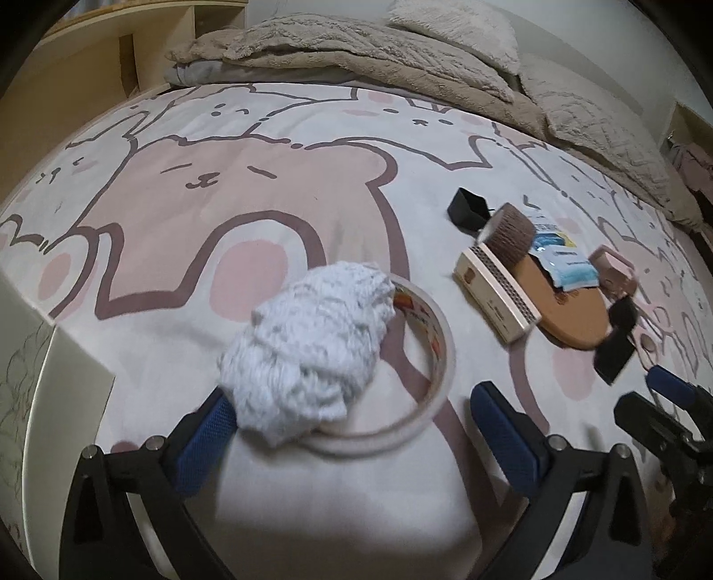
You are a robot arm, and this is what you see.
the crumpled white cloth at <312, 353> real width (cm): 5
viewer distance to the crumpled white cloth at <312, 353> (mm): 78
